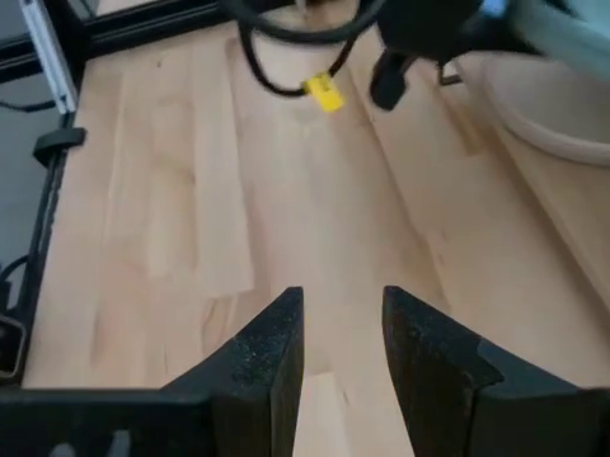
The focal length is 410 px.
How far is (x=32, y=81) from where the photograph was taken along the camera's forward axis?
0.573 metres

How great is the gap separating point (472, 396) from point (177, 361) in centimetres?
28.6

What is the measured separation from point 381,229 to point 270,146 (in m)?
0.150

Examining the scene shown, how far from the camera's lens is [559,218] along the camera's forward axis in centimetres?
27.5

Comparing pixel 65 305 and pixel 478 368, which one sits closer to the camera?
pixel 478 368

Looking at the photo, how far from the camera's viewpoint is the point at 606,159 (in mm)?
284

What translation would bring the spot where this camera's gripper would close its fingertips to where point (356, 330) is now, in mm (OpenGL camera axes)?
(26, -55, -193)

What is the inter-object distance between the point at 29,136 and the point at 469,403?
58.2cm

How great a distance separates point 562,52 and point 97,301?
37.2 cm

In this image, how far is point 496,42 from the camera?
0.252 meters

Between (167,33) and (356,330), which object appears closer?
(356,330)

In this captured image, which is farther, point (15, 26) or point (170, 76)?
point (15, 26)

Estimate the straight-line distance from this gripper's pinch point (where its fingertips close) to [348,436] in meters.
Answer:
0.193

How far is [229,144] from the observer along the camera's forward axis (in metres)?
0.432

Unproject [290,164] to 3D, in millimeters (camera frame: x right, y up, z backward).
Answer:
(-14, 62, -403)

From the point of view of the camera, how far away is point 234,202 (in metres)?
0.388

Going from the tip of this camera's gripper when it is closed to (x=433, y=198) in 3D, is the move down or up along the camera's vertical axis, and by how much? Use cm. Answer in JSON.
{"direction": "up", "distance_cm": 4.5}

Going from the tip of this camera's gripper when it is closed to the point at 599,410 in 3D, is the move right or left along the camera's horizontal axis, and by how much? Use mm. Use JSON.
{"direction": "right", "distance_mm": 17}

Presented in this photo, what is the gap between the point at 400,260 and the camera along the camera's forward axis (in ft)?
1.070

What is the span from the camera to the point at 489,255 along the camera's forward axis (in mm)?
316

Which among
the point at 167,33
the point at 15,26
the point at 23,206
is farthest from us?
the point at 15,26

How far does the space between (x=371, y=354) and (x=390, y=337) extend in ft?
0.643

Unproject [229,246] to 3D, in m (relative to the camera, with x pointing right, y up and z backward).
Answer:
(-0.065, -0.016, -0.361)

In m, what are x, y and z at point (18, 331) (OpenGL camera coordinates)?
(-0.228, -0.083, -0.329)

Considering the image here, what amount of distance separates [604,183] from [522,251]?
0.232 ft

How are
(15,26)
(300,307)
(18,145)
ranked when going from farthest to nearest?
(15,26) → (18,145) → (300,307)

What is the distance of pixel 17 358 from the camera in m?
0.321
